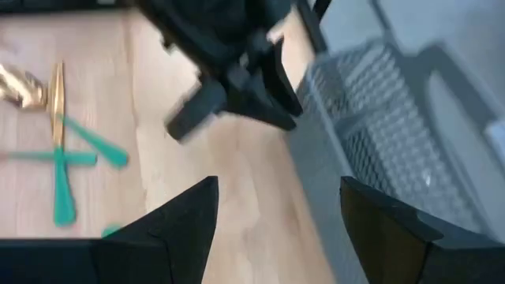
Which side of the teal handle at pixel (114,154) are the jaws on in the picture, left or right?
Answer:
Right
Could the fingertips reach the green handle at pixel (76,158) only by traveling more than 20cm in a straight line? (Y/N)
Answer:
Y
